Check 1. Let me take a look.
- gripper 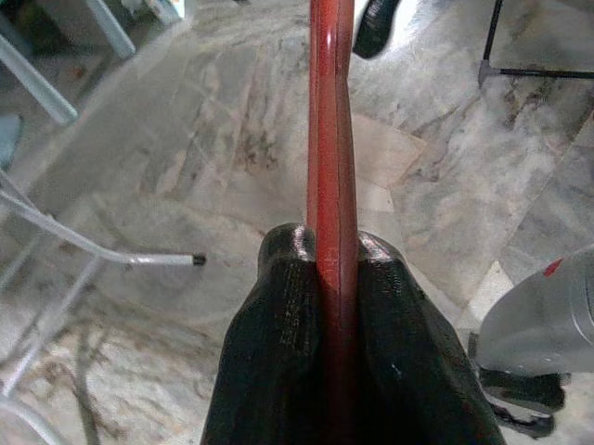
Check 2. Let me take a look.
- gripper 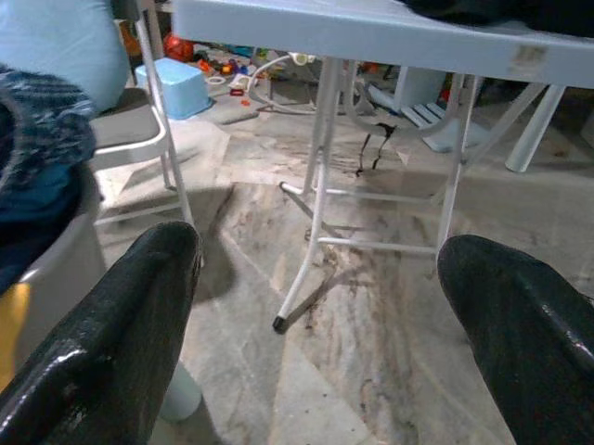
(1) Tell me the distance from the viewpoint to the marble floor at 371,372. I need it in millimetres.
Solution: 882 mm
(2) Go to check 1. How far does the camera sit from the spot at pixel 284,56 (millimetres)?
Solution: 1399 mm
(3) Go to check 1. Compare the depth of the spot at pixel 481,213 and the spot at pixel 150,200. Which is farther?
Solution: The spot at pixel 150,200
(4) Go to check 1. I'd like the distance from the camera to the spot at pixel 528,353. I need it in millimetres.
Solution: 327 mm
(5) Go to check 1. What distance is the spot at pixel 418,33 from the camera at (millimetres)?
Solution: 1325 mm
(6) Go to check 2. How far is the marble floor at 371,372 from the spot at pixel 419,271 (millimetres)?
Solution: 368 mm
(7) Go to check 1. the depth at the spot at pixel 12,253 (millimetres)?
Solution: 1108 mm
